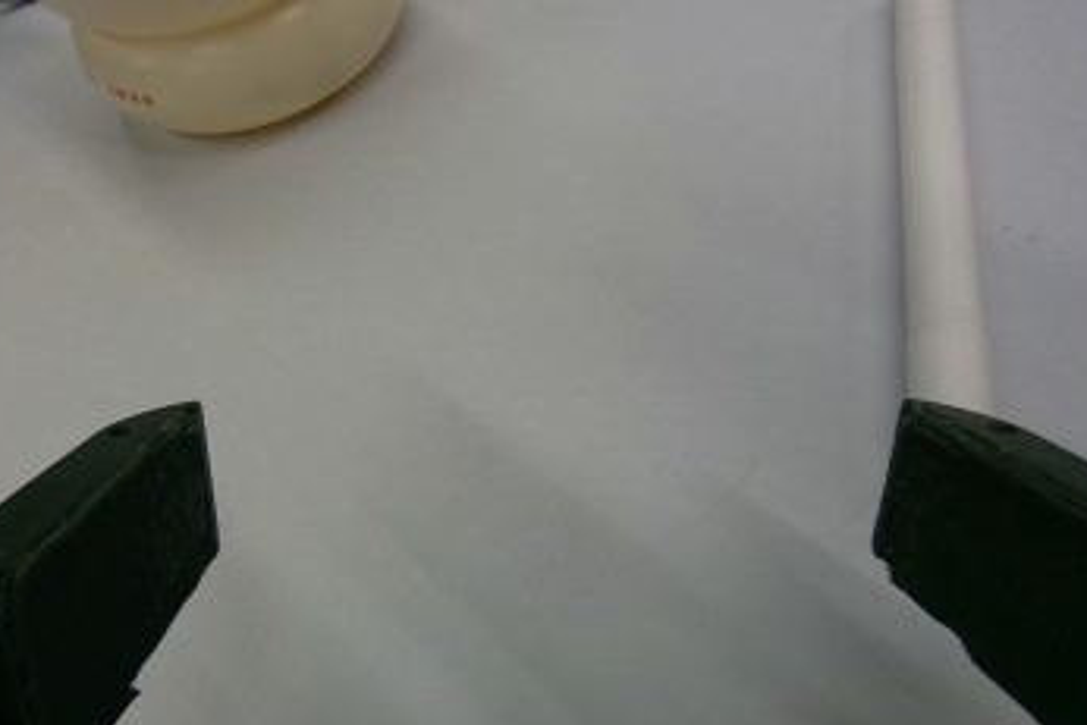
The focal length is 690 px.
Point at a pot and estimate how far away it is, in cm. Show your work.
Pixel: (234, 64)
Edge pixels: (83, 67), (365, 67)
Size in the image = 365 − 83 = 282 px
True size ≈ 7.9 cm
Depth = focal length × true size ÷ size in the image = 690 × 7.9 ÷ 282 = 19.3 cm
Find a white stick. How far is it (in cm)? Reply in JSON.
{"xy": [934, 205], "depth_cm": 14.3}
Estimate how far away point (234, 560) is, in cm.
13.5
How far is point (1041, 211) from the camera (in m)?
0.15
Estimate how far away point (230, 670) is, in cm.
12.4
